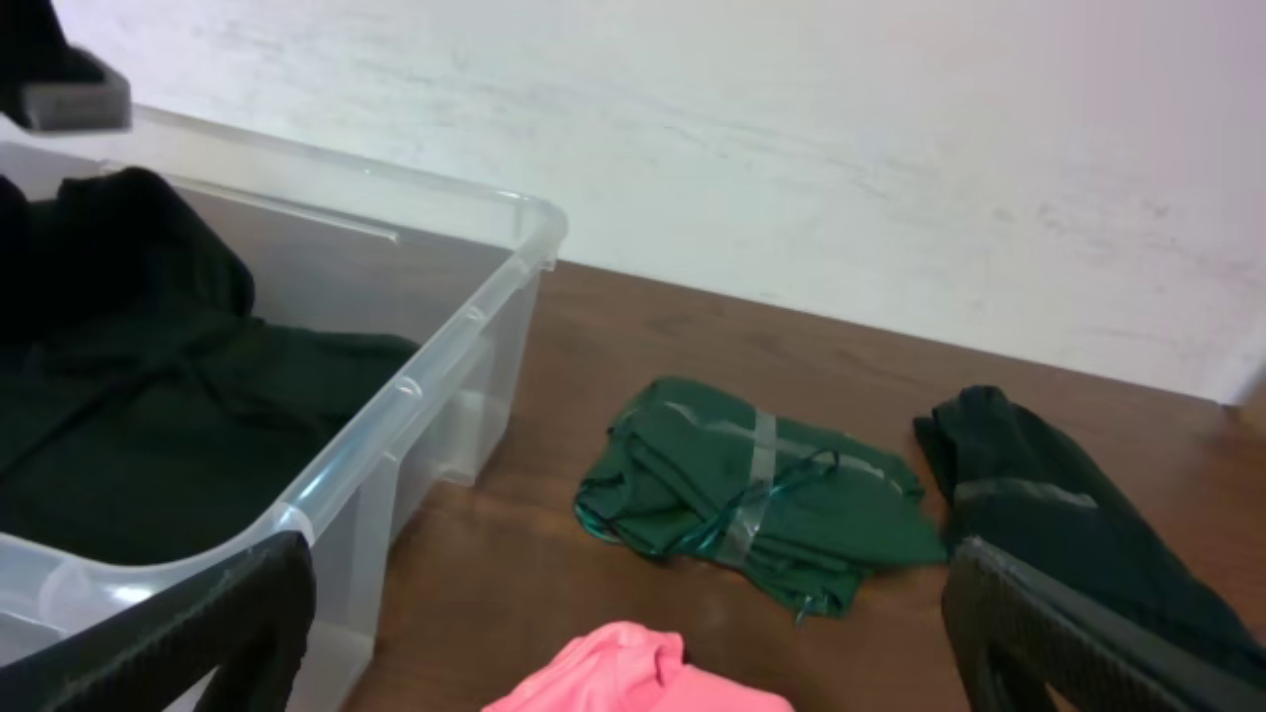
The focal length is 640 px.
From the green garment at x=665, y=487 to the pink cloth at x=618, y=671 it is 0.100 metres.
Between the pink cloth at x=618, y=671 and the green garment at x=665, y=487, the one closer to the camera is the pink cloth.
